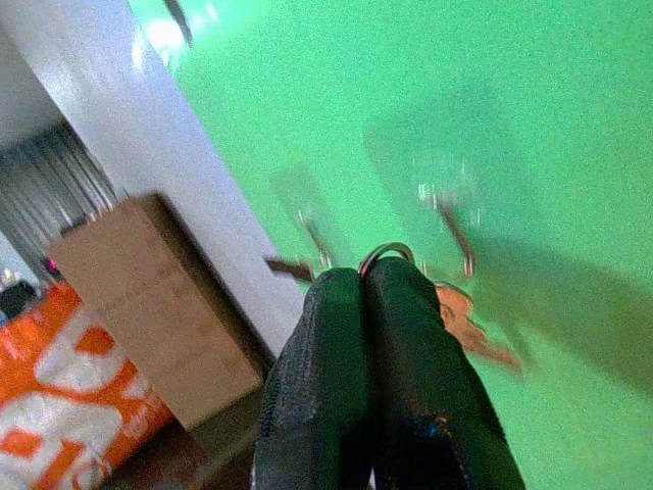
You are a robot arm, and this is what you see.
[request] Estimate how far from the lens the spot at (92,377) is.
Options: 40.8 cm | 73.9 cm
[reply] 73.9 cm
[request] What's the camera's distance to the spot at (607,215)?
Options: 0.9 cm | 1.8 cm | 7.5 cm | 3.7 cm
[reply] 7.5 cm
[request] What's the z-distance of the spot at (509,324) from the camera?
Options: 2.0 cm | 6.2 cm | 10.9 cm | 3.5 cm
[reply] 10.9 cm
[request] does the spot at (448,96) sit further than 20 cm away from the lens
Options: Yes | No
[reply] No
